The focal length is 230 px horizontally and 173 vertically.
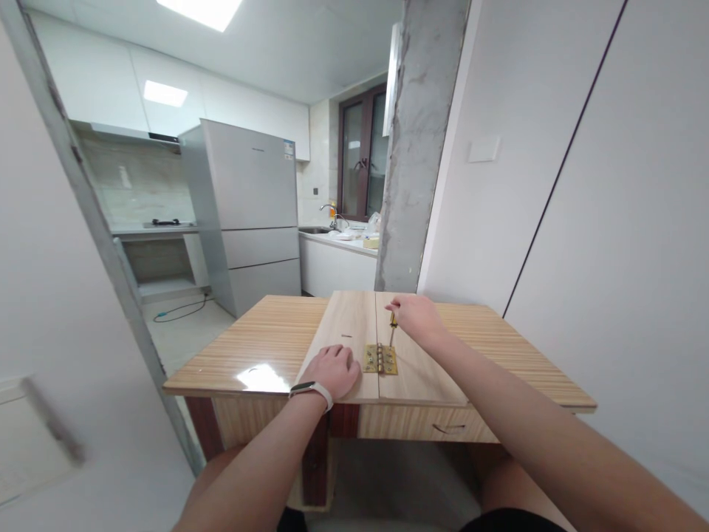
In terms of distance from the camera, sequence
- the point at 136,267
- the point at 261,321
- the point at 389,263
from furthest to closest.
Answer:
the point at 136,267 > the point at 389,263 > the point at 261,321

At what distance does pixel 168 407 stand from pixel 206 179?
1.46 meters

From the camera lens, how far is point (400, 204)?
991mm

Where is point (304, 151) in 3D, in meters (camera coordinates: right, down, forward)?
(-0.512, -1.587, 2.422)

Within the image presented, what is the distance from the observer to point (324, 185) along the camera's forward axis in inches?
97.54

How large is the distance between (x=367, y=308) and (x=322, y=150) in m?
2.29

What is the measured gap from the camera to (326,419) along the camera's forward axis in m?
0.52

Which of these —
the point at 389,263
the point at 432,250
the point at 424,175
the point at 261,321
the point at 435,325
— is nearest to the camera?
the point at 435,325

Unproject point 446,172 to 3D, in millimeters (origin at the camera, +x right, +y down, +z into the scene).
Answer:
(358, -479, 854)

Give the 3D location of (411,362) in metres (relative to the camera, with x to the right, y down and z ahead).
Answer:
(0.135, 0.297, 0.536)

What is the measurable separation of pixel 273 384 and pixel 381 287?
82.8 centimetres

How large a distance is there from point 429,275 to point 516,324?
0.42m

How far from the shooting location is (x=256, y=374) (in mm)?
523

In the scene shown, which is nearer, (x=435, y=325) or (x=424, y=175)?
(x=435, y=325)

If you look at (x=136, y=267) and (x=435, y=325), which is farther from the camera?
(x=136, y=267)

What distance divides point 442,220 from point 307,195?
82.97 inches

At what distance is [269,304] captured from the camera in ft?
2.96

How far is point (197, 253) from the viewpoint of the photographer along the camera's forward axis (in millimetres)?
2124

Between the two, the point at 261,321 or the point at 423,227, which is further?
the point at 423,227

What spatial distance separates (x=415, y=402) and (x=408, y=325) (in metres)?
0.23

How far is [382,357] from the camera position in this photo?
0.54 metres

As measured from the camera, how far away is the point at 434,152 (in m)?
0.81

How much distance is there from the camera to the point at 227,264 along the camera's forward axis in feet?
5.52
